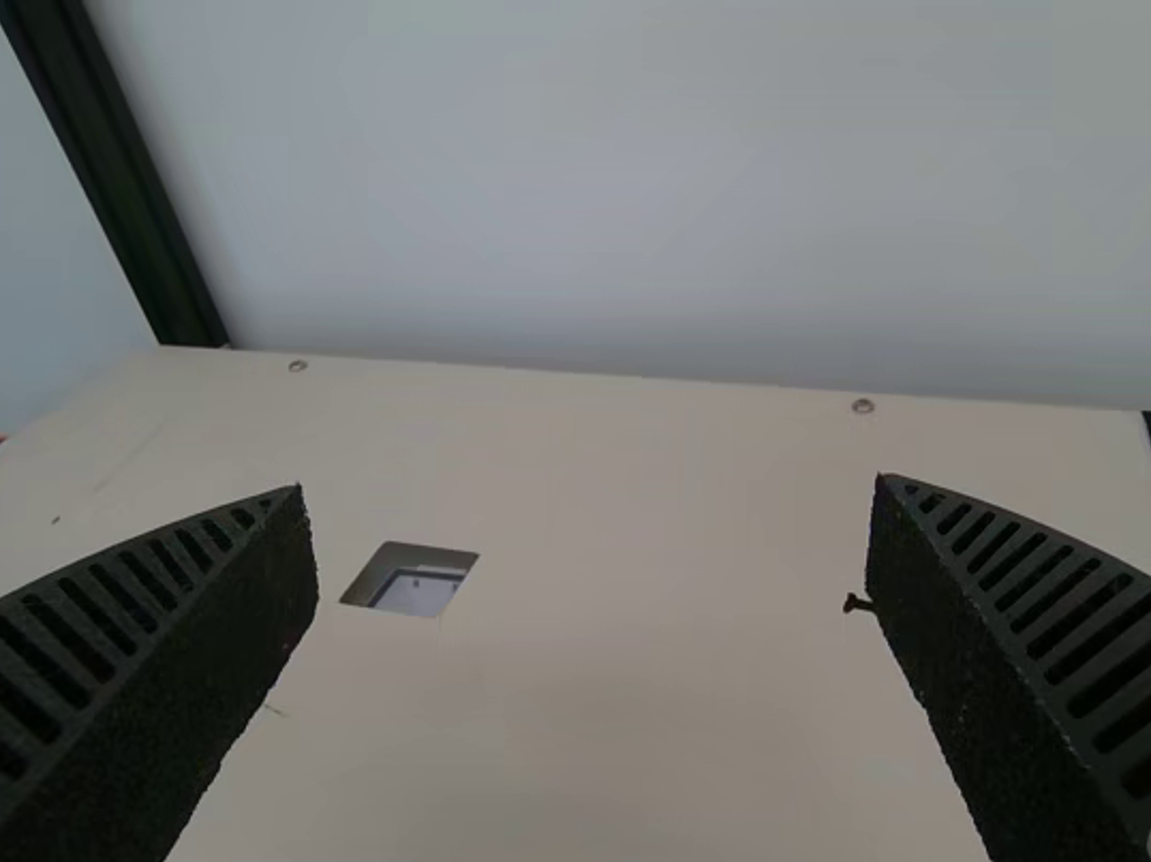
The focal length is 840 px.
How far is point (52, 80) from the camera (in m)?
0.60
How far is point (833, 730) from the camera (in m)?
0.35
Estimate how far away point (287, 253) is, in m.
0.69
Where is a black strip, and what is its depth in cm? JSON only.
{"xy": [54, 41], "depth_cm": 58.8}
